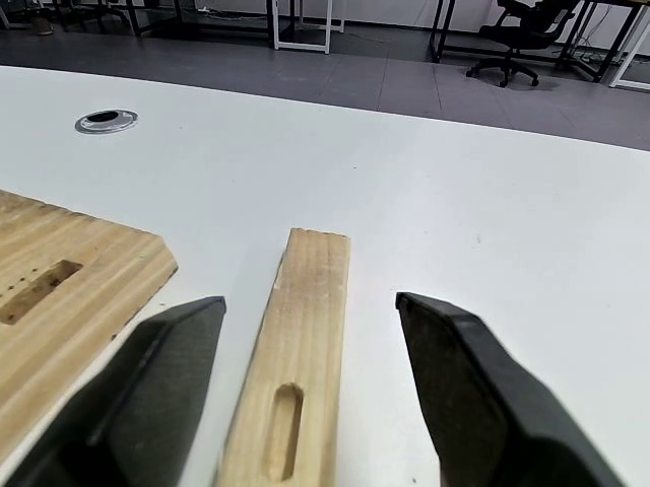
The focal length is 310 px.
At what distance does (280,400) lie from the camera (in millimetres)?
108

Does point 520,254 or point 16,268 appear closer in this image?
point 16,268

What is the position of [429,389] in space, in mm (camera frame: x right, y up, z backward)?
(27, -31, -77)

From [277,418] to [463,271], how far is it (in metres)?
0.134

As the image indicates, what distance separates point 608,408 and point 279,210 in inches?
7.97

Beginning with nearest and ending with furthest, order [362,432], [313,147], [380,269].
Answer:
1. [362,432]
2. [380,269]
3. [313,147]

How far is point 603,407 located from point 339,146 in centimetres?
24.6

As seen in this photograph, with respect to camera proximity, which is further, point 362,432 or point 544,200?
point 544,200

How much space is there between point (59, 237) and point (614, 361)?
0.277 metres

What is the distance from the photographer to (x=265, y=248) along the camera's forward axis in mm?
189

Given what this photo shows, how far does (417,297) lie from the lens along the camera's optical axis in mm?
92

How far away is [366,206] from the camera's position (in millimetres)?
219

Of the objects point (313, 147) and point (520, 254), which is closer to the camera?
point (520, 254)

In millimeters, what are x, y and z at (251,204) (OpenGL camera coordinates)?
(-50, 44, -219)

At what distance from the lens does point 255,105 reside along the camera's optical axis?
32.4 cm

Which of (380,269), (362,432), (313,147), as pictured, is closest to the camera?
(362,432)

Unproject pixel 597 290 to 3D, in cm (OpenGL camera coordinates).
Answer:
(15.7, -1.4, -17.5)

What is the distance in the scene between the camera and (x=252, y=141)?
0.908 feet

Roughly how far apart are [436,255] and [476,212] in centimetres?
5.8

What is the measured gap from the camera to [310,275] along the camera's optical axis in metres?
0.147

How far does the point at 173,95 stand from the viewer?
0.335 metres

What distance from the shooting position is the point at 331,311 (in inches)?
5.25
